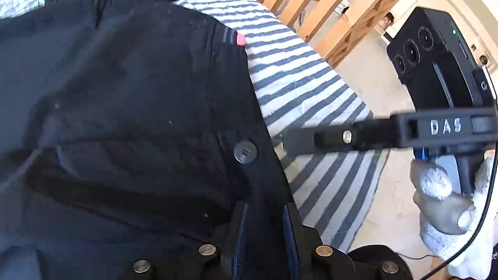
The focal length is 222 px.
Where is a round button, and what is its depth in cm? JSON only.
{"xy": [245, 152], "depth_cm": 16.9}
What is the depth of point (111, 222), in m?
0.107
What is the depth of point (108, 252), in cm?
9.8
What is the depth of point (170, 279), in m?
0.063
